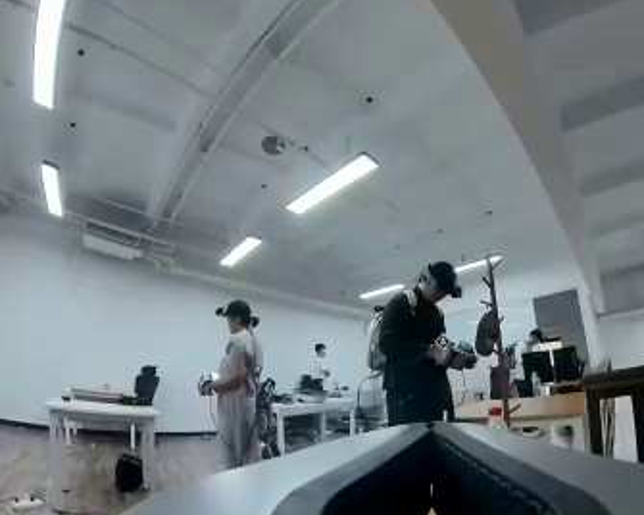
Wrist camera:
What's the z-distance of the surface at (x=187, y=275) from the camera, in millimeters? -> Its depth is about 5751 mm.
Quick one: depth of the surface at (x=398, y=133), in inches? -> Somewhere near 126.2 in.
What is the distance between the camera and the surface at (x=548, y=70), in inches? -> 79.4 in or so.
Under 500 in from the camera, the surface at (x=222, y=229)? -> yes
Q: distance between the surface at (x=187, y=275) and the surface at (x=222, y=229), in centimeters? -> About 111.6 cm.
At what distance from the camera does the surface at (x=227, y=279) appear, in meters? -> That's 6.013 m.
